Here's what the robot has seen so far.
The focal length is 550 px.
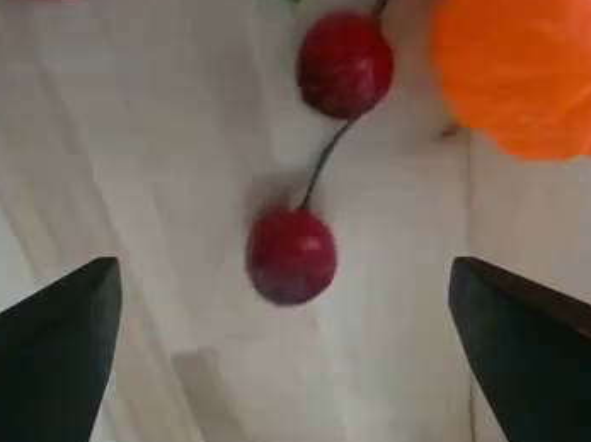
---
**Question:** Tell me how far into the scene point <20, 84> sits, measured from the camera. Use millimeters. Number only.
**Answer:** 117

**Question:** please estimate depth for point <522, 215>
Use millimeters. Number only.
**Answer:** 144

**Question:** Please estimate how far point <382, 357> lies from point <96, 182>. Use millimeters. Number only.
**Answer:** 93

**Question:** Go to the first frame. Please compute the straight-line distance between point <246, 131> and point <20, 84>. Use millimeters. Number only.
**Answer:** 51

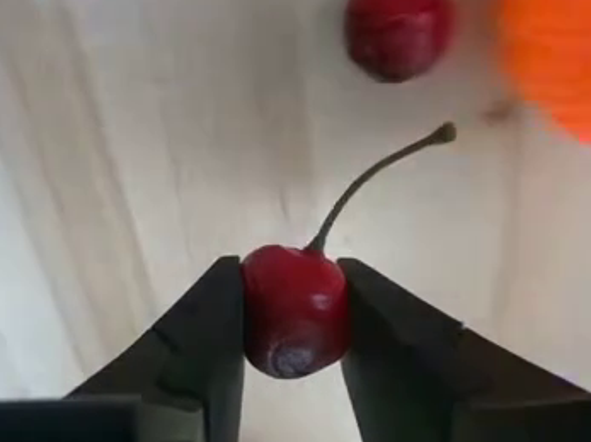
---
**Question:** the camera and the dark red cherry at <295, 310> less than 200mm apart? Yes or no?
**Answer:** Yes

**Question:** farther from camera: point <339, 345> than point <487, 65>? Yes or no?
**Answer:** No

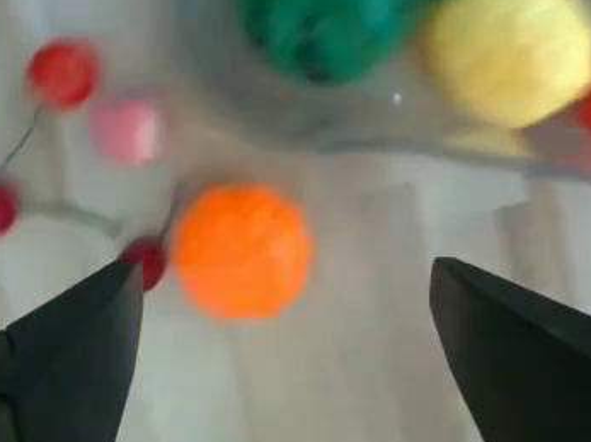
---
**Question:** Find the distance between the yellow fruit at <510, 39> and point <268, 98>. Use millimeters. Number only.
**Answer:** 88

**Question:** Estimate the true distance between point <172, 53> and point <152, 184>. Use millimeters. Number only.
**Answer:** 52

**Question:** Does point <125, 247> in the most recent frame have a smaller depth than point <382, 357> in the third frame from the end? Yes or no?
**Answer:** No

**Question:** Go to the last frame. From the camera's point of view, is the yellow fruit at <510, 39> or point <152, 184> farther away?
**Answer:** point <152, 184>

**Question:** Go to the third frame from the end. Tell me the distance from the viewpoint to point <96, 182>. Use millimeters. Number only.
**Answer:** 129

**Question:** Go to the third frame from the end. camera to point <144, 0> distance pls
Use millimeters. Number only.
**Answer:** 111

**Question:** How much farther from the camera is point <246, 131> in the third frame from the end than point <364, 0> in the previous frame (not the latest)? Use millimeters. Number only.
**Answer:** 29

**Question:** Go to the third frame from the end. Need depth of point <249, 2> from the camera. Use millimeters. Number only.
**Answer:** 113

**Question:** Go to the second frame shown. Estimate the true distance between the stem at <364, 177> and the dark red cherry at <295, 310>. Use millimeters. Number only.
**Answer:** 47

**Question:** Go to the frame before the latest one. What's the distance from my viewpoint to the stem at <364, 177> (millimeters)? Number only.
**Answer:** 126

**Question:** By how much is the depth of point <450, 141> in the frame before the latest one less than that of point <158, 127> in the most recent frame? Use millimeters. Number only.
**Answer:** 71

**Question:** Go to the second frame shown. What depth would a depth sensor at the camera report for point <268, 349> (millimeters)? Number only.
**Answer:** 88

